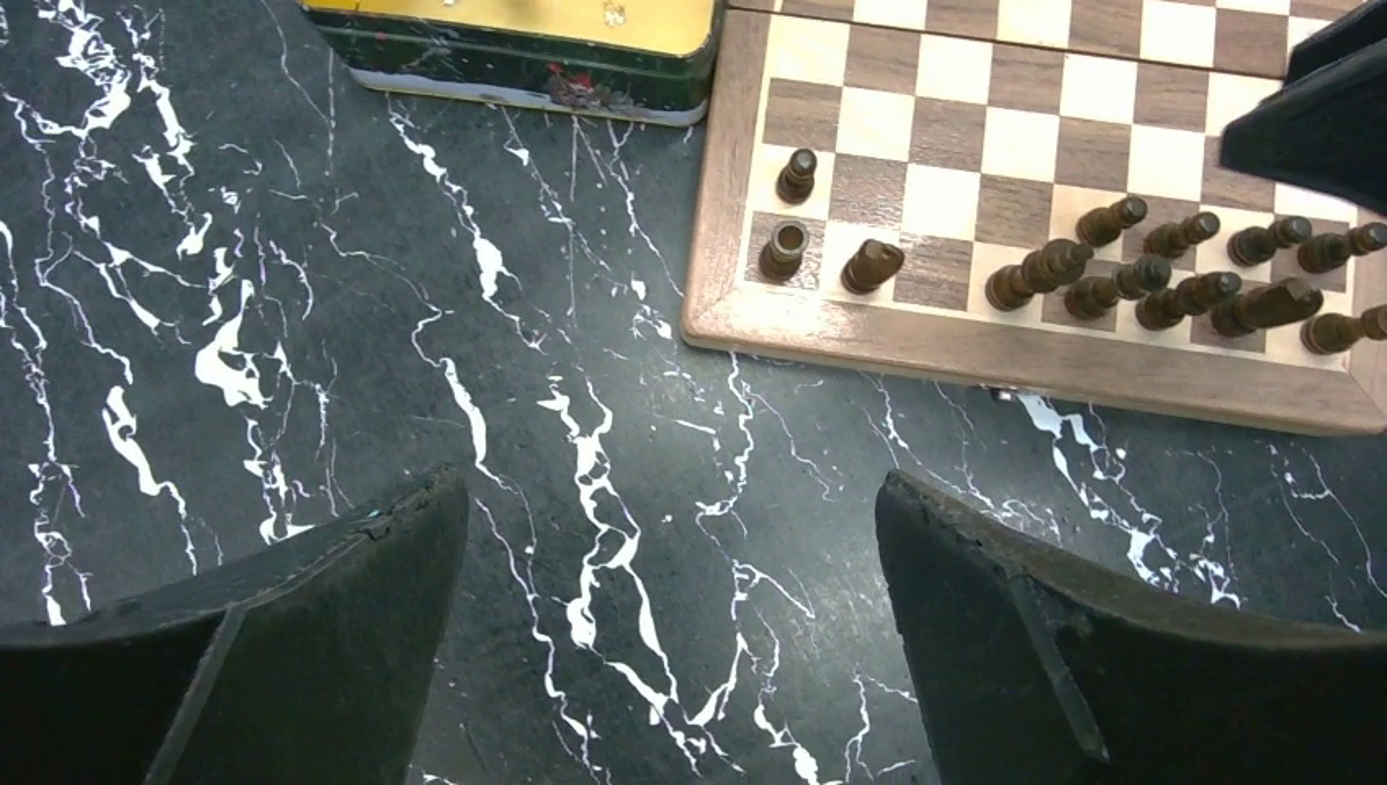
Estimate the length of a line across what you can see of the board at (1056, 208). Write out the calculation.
Actual span: about 14.5 cm
Endpoints: (1031, 389), (1078, 54)
Span in the image = sqrt((1078 - 1031)^2 + (389 - 54)^2) = 338 px
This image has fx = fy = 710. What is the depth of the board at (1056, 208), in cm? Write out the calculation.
Depth = focal length * actual span / span in the image = 710 * 14.5 / 338 = 30.5 cm
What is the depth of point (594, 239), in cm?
31.7
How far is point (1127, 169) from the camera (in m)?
0.29
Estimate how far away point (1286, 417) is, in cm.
28.3
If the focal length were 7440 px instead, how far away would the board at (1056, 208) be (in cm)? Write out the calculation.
Depth = focal length * actual span / span in the image = 7440 * 14.5 / 338 = 319.2 cm
